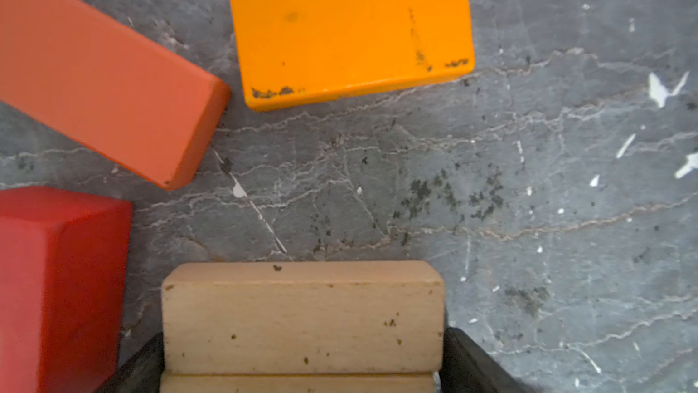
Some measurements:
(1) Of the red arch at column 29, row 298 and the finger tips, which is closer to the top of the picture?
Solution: The red arch at column 29, row 298
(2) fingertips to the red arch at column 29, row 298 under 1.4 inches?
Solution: No
